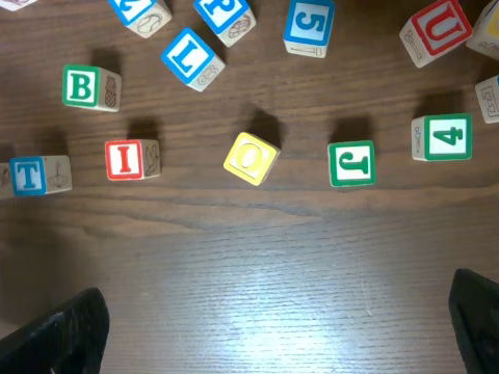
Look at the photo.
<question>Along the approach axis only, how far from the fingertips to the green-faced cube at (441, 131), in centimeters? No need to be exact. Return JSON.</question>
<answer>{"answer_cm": 15}</answer>
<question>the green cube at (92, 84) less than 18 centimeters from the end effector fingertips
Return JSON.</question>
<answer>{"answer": false}</answer>
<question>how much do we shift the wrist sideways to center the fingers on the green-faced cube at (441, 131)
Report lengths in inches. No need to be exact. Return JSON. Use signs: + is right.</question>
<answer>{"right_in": 4}</answer>
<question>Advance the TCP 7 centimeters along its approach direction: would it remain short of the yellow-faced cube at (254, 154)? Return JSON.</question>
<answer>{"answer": true}</answer>
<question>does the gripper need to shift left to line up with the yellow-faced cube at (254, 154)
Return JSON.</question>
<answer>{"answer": true}</answer>
